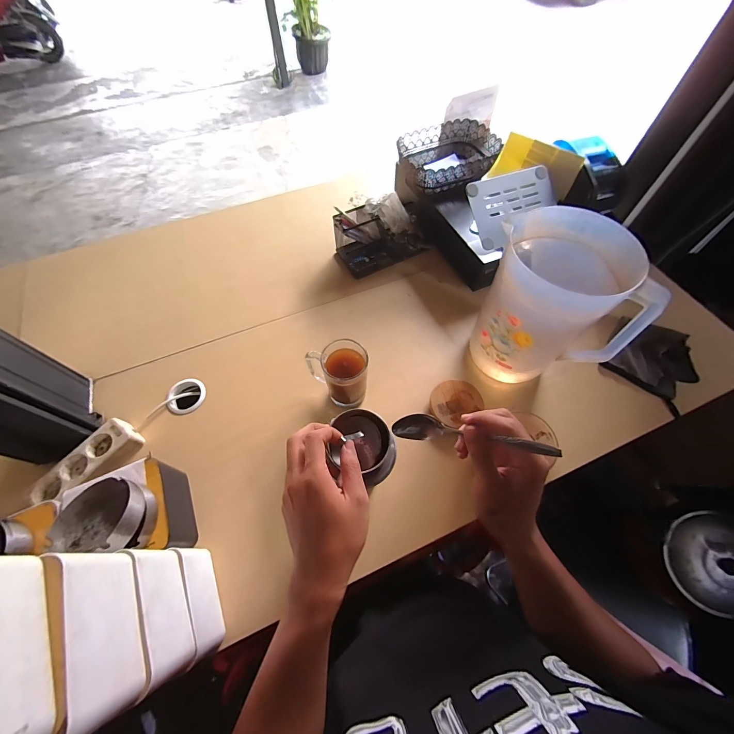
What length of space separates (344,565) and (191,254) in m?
0.725

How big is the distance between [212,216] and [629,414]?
975 mm

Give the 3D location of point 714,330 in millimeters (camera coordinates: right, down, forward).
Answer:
(683, -73, 634)

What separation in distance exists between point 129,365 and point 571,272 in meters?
0.773

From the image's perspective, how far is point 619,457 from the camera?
111.4 centimetres

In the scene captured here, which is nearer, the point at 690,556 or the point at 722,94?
the point at 722,94

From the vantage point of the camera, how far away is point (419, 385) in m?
0.580

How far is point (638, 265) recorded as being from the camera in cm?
41.0

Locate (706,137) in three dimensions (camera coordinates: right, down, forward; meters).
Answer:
(0.623, -0.422, 0.591)

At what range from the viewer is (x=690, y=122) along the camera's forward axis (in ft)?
1.910

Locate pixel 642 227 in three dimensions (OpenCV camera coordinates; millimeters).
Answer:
(639, -322, 748)

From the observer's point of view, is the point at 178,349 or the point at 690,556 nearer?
the point at 178,349

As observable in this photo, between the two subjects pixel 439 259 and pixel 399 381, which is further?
pixel 439 259

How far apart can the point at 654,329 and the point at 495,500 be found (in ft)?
1.774

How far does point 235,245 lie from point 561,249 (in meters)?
0.658

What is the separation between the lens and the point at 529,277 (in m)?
0.385

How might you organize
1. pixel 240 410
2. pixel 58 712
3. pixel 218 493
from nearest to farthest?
1. pixel 58 712
2. pixel 218 493
3. pixel 240 410

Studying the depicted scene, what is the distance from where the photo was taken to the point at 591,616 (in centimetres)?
33.2

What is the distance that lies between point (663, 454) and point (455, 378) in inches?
35.02

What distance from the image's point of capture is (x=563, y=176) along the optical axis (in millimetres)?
638

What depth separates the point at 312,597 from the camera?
0.942 ft

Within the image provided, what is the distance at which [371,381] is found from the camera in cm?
58.8

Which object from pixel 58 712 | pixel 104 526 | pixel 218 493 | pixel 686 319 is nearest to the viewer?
pixel 58 712
